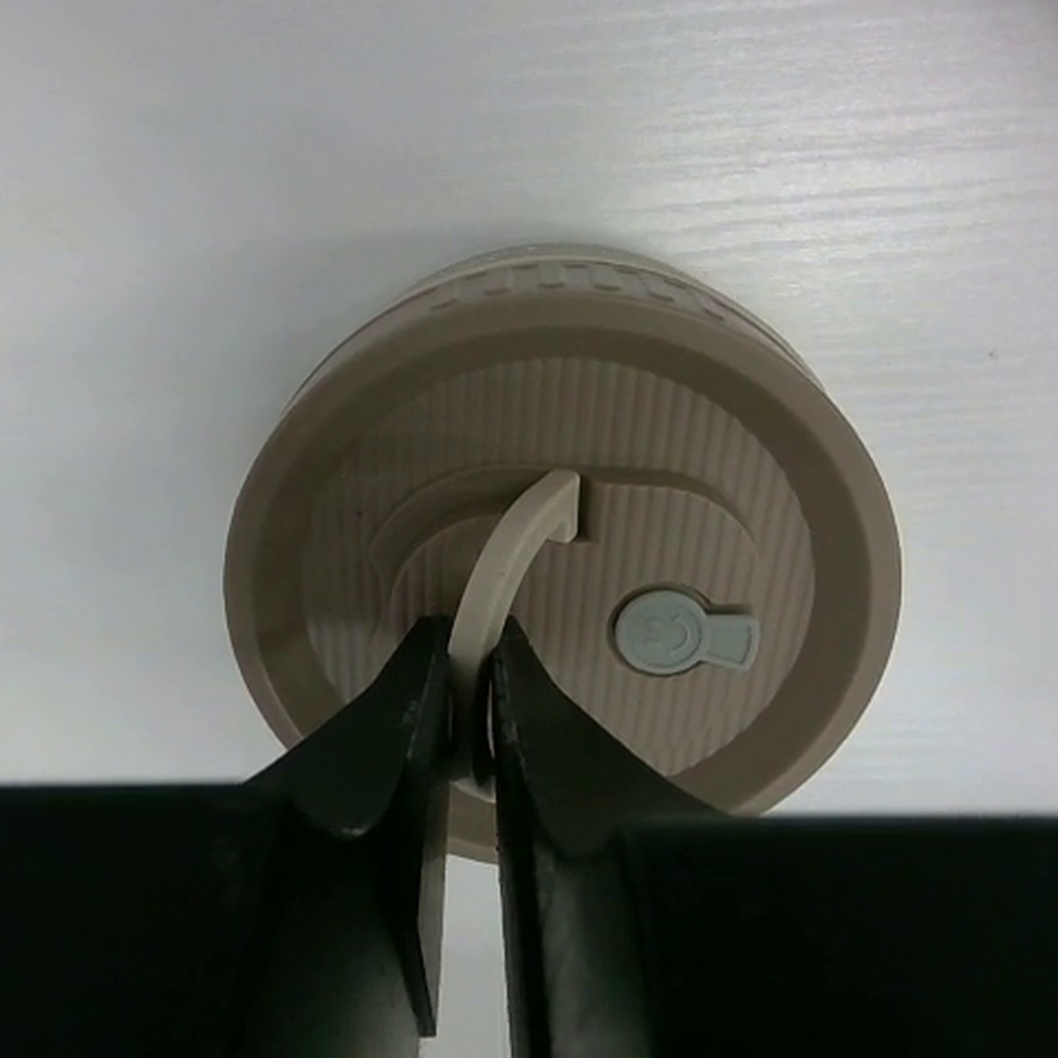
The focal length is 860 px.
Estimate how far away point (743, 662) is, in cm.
14.5
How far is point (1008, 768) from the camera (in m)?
0.224
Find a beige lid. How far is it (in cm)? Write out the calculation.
Pixel: (732, 494)
Edge pixels: (255, 468), (898, 564)
Size in the image = √((898 − 255)² + (564 − 468)²) = 650 px
Actual size ≈ 10.6 cm
Depth = focal length × actual size / size in the image = 860 × 10.6 / 650 = 14.0 cm
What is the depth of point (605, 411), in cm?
13.4
